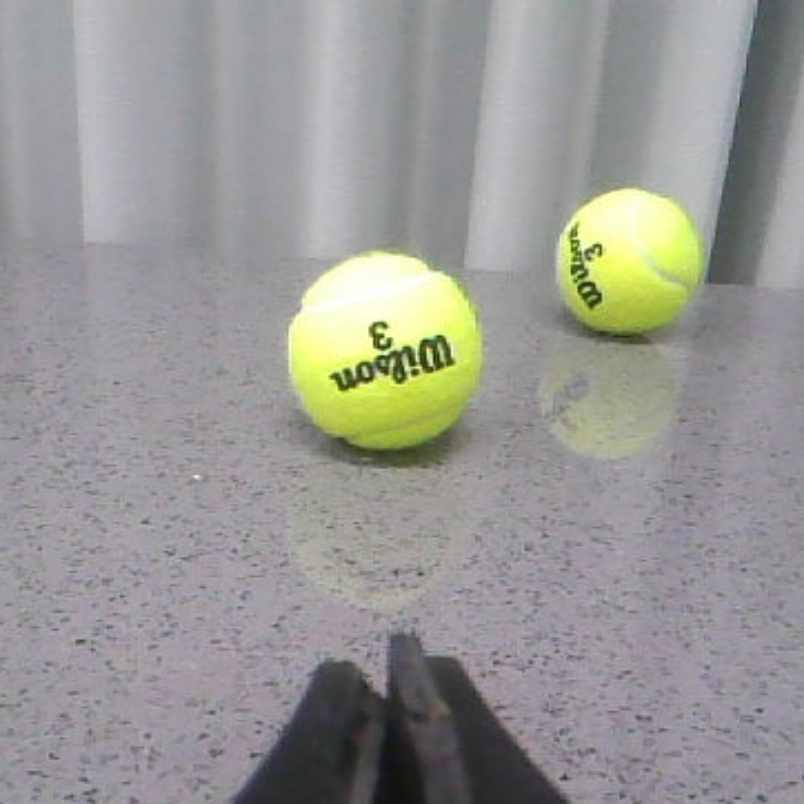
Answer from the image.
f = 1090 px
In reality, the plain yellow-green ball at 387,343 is 64mm wide.
